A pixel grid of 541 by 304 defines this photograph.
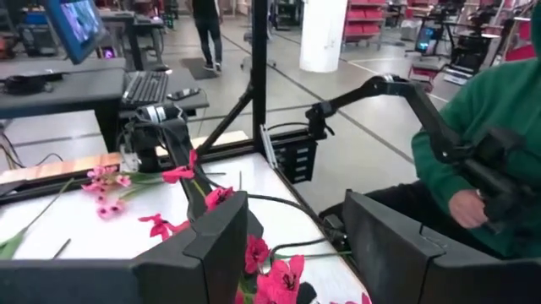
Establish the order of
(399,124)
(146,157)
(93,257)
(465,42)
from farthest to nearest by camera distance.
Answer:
1. (465,42)
2. (399,124)
3. (146,157)
4. (93,257)

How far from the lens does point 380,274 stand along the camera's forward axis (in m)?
0.078

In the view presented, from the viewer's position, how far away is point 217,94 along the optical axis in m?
3.818

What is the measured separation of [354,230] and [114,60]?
5.329ft

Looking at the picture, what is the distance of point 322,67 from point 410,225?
16.694ft

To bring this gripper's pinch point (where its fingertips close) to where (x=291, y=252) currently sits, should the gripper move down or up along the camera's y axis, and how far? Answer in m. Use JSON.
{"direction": "down", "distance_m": 0.202}

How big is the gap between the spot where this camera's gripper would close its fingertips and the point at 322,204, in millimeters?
2095

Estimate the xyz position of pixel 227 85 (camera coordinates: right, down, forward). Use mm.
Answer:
(-681, -1047, 4141)

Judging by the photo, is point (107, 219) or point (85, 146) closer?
point (107, 219)

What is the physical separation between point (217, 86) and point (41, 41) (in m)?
2.980

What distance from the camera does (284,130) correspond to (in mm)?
1112

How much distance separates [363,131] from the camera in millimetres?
3271

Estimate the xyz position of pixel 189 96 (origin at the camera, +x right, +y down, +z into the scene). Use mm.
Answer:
(-380, -266, 1250)

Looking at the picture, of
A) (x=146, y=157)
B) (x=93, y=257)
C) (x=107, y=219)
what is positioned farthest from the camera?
(x=146, y=157)

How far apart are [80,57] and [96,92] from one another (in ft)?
0.423

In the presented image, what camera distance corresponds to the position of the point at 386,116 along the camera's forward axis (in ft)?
12.075

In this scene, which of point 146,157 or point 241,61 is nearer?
point 146,157

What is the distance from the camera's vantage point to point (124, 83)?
1171 millimetres

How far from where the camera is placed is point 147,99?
1.114m

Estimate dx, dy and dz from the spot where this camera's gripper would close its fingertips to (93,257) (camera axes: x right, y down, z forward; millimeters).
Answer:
(-398, 202, 475)

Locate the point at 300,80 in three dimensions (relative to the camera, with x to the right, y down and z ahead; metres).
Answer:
(0.458, -1.230, 4.534)

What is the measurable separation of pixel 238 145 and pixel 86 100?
1.903ft

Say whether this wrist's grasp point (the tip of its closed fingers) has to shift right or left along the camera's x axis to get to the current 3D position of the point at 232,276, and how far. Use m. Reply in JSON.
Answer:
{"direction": "left", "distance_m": 0.022}

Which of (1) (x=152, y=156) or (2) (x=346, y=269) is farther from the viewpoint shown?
(1) (x=152, y=156)

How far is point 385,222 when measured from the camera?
7.6cm

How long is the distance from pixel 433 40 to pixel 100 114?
590.7cm

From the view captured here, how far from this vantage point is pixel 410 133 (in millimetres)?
3301
